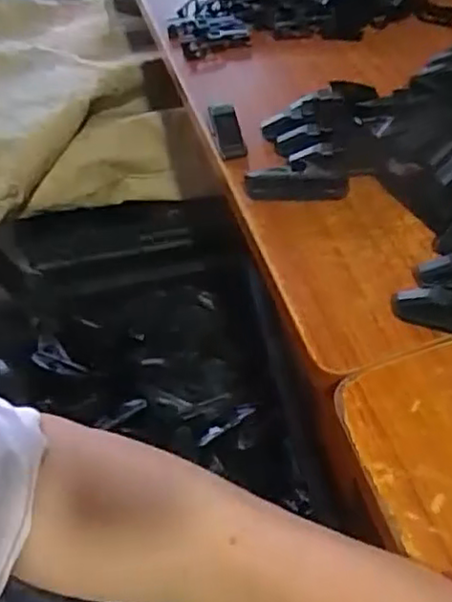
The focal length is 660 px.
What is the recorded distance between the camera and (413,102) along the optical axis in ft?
1.652

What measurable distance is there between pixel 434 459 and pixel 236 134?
0.937 feet

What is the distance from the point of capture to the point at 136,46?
3.246 feet

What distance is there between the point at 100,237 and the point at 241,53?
38.4 centimetres

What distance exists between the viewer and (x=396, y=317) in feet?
1.266

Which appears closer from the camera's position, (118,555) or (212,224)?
(118,555)

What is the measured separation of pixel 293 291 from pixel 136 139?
1.777 ft

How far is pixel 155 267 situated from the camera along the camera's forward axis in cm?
84.8

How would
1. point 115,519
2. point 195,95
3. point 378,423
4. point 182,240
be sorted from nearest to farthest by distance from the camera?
point 115,519 < point 378,423 < point 195,95 < point 182,240

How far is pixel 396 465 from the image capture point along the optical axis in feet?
1.082

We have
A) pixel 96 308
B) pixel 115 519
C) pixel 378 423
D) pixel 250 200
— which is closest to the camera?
pixel 115 519

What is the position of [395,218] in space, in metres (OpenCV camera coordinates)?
(0.116, -0.057, 0.441)

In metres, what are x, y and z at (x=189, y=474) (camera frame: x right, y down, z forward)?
(-0.016, 0.082, 0.321)

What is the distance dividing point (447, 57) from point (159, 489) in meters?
0.442

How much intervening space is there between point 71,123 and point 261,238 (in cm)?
51.2

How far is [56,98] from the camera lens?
34.89 inches

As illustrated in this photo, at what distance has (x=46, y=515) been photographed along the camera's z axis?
12.21 inches

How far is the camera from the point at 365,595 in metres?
0.253

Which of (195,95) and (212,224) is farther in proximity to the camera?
(212,224)

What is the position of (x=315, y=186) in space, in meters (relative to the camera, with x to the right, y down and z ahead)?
(0.064, -0.082, 0.460)

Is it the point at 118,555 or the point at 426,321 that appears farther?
the point at 426,321

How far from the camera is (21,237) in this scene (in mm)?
910

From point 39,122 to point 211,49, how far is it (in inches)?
13.69
